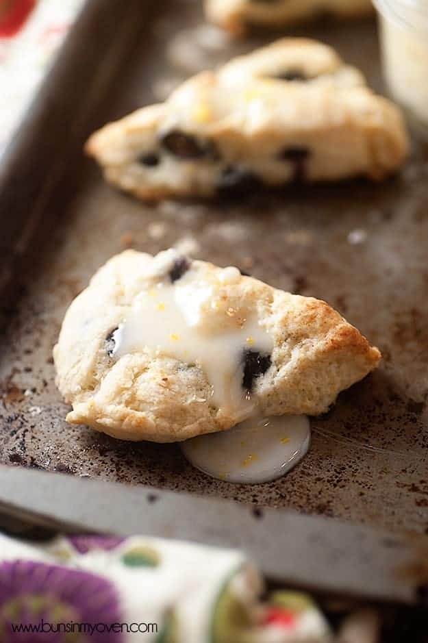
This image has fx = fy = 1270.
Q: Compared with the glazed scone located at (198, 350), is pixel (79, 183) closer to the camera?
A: No.
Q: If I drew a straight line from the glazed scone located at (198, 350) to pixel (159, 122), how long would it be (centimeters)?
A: 12.4 centimeters.
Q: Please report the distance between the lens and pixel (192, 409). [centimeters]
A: 38.0 centimeters.
